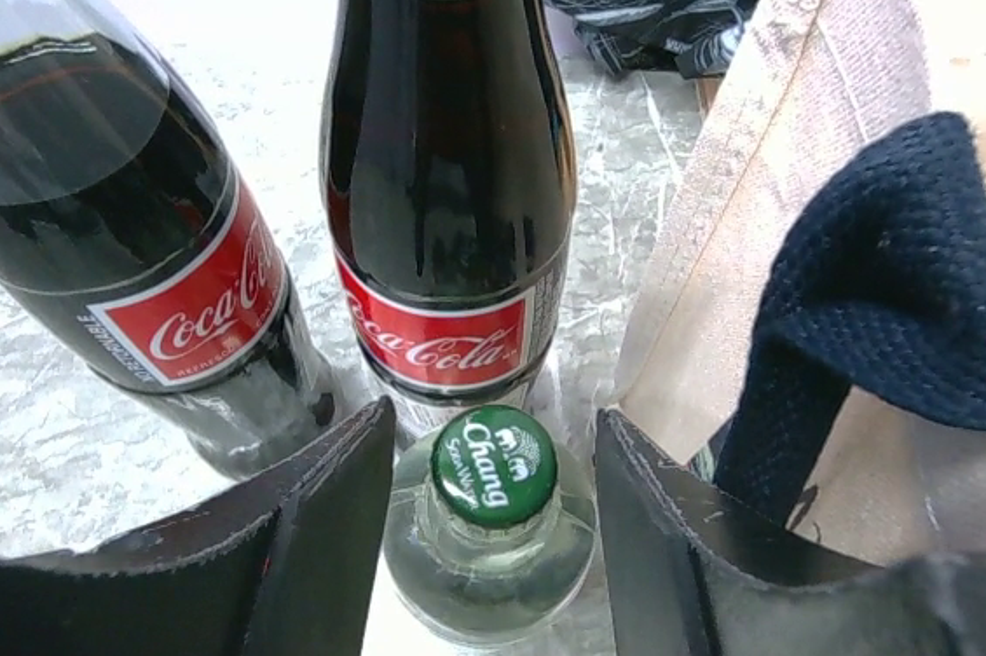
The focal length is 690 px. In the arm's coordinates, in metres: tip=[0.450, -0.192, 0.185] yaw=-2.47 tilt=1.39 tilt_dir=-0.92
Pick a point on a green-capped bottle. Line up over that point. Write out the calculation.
Green-capped bottle: at (491, 534)
Going straight down, the gripper lands at: (494, 420)
Offset right in the picture ≈ 0.001 m
Offset up in the picture ≈ -0.023 m
Picture right, in the arm's axes = (cos(yaw), sin(yaw)) = (cos(-2.47), sin(-2.47)) = (-0.783, -0.622)
Picture up, in the arm's axes = (-sin(yaw), cos(yaw)) = (0.622, -0.783)
Move = offset right × picture right + offset up × picture up = 0.001 × (-0.783, -0.622) + (-0.023) × (0.622, -0.783) = (-0.015, 0.017) m
New position = tip + move = (0.450, -0.192) + (-0.015, 0.017) = (0.435, -0.175) m
Distance to move = √((-0.015)² + 0.017²) = 0.023 m
Already lined up (within 0.02 m)? 0.023 ≥ 0.02, so no
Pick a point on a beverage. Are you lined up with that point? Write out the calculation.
Beverage: at (447, 147)
Going straight down, the gripper lands at: (494, 420)
Offset right in the picture ≈ -0.013 m
Offset up in the picture ≈ 0.036 m
Picture right, in the arm's axes = (cos(yaw), sin(yaw)) = (cos(-2.47), sin(-2.47)) = (-0.783, -0.622)
Picture up, in the arm's axes = (-sin(yaw), cos(yaw)) = (0.622, -0.783)
Move = offset right × picture right + offset up × picture up = -0.013 × (-0.783, -0.622) + 0.036 × (0.622, -0.783) = (0.033, -0.020) m
New position = tip + move = (0.450, -0.192) + (0.033, -0.020) = (0.483, -0.212) m
Distance to move = √(0.033² + (-0.020)²) = 0.039 m
Lined up (within 0.02 m)? 0.039 ≥ 0.02, so no
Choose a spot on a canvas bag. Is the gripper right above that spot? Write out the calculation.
Canvas bag: at (894, 20)
Going straight down, the gripper lands at: (494, 420)
Offset right in the picture ≈ 0.049 m
Offset up in the picture ≈ 0.026 m
Picture right, in the arm's axes = (cos(yaw), sin(yaw)) = (cos(-2.47), sin(-2.47)) = (-0.783, -0.622)
Picture up, in the arm's axes = (-sin(yaw), cos(yaw)) = (0.622, -0.783)
Move = offset right × picture right + offset up × picture up = 0.049 × (-0.783, -0.622) + 0.026 × (0.622, -0.783) = (-0.022, -0.051) m
New position = tip + move = (0.450, -0.192) + (-0.022, -0.051) = (0.428, -0.243) m
Distance to move = √((-0.022)² + (-0.051)²) = 0.056 m
Lined up (within 0.02 m)? 0.056 ≥ 0.02, so no
